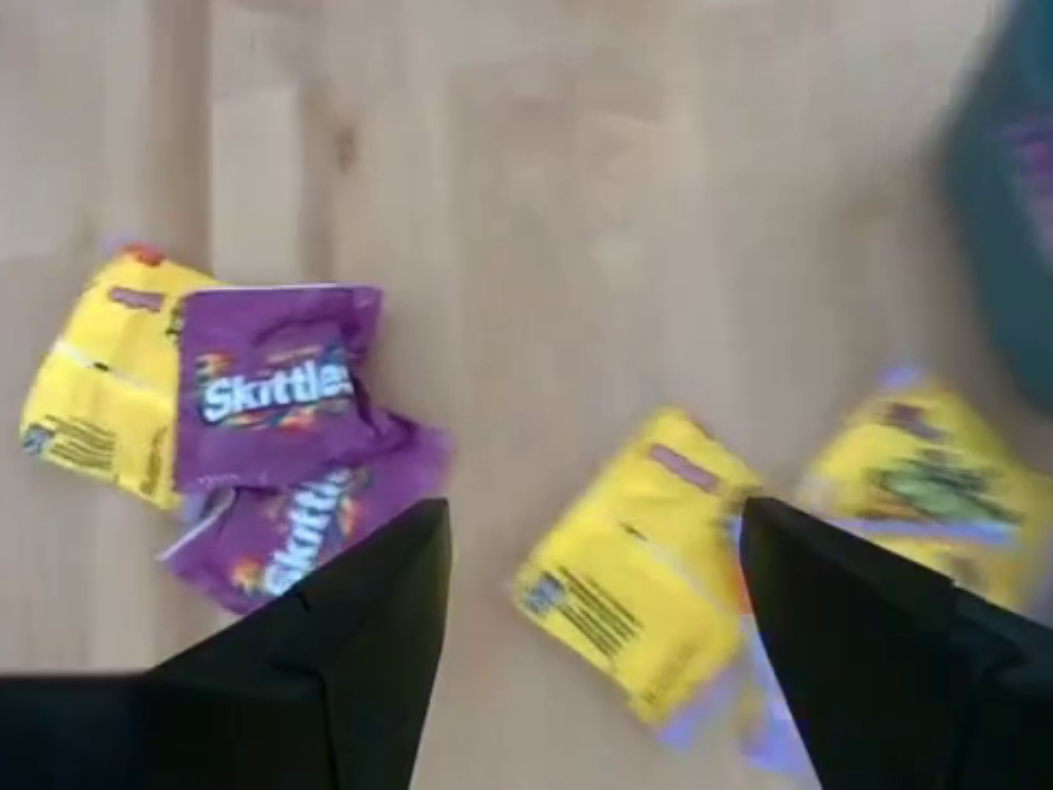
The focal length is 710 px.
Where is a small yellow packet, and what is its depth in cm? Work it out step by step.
Position in the image: (628, 578)
Endpoints: (583, 657), (749, 473)
Size in pixels = sqrt((749 - 583)^2 + (657 - 473)^2) = 248 px
Real size ≈ 7.9 cm
Distance = focal length * real size / size in pixels = 710 * 7.9 / 248 = 22.6 cm
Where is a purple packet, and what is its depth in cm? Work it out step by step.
Position in the image: (262, 538)
Endpoints: (192, 585), (433, 428)
Size in pixels = sqrt((433 - 192)^2 + (585 - 428)^2) = 288 px
Real size ≈ 9.4 cm
Distance = focal length * real size / size in pixels = 710 * 9.4 / 288 = 23.2 cm
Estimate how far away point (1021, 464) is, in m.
0.221
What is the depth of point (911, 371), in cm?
23.5
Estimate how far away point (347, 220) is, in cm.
26.4
